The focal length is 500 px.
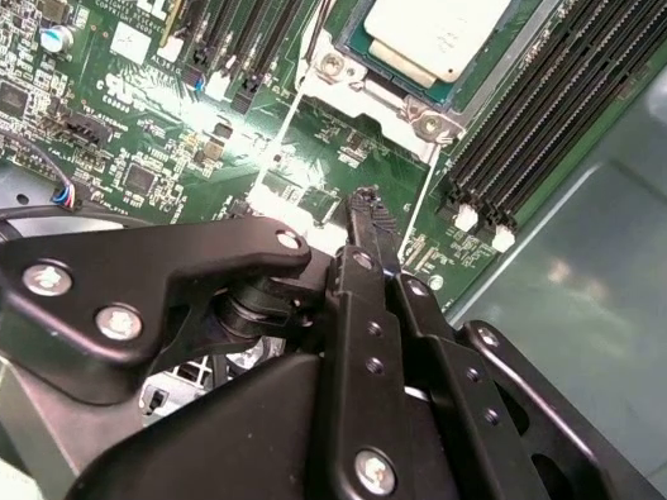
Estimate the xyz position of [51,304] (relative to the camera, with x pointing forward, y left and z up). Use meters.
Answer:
(0.066, 0.038, -0.007)

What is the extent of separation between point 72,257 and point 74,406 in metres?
0.023

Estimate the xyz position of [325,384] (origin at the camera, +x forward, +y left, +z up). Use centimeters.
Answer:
(8.1, 0.1, -2.2)

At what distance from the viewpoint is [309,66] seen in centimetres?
19.2

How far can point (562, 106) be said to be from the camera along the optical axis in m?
0.203

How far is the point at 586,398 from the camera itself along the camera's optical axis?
6.53 inches

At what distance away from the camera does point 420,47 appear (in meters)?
0.186

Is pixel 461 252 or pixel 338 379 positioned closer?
pixel 338 379

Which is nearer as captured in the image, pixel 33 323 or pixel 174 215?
pixel 33 323

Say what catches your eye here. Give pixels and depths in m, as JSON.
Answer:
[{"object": "small silver-topped square cpu", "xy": [446, 17], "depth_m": 0.181}]

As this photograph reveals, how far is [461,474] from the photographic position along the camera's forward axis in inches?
3.13

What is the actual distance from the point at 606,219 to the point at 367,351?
146 millimetres

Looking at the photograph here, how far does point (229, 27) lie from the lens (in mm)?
186

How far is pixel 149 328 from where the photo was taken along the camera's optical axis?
0.072 m

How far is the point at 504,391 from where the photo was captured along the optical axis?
4.45 inches

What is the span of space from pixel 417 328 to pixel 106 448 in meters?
0.069

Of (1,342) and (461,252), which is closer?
(1,342)

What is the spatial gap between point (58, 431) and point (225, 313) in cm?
5.1
